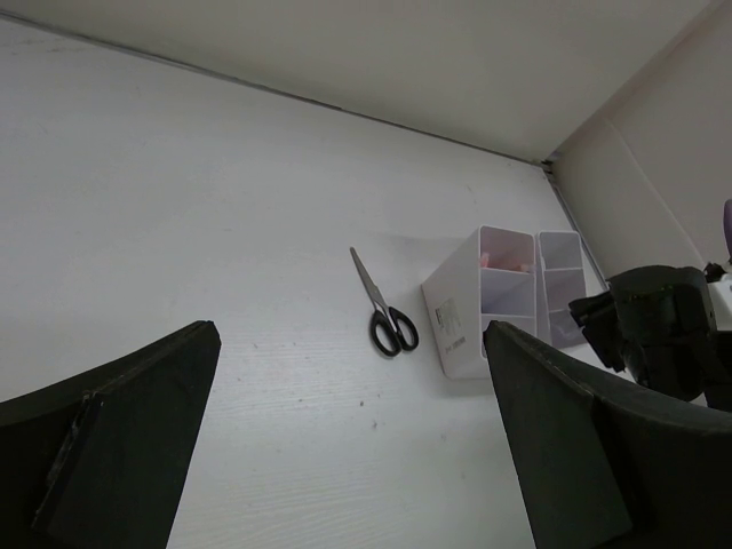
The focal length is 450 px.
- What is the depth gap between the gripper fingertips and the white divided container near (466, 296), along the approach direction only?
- Still 243 millimeters.
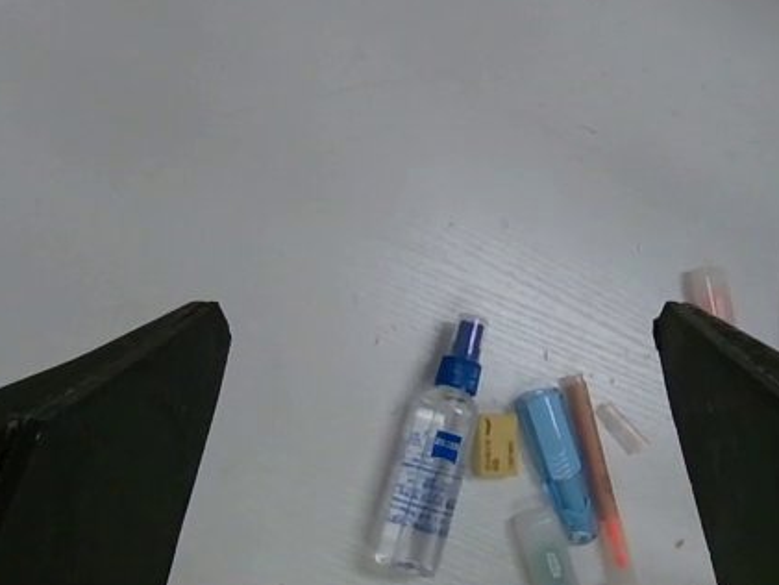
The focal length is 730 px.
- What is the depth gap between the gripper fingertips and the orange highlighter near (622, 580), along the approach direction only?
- Still 21 millimeters.
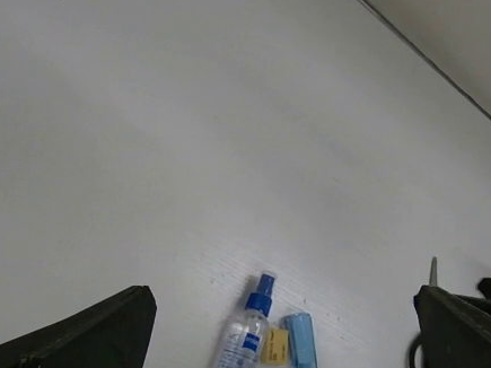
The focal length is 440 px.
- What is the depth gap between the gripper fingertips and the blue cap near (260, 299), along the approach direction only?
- Still 134 millimeters.
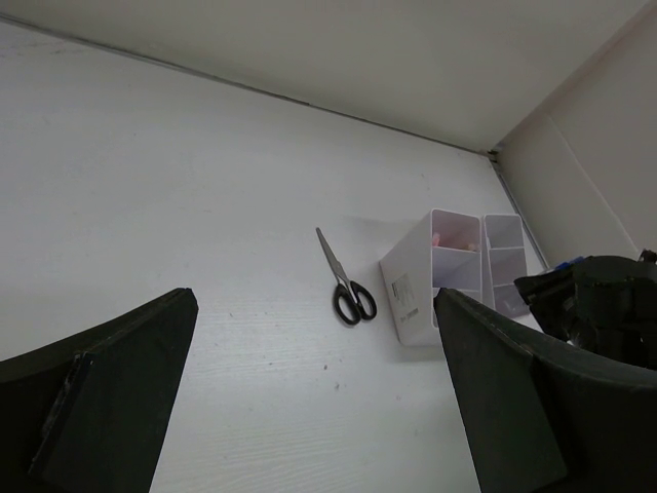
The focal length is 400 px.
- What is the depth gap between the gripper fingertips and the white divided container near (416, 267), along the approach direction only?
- Still 247 millimeters.
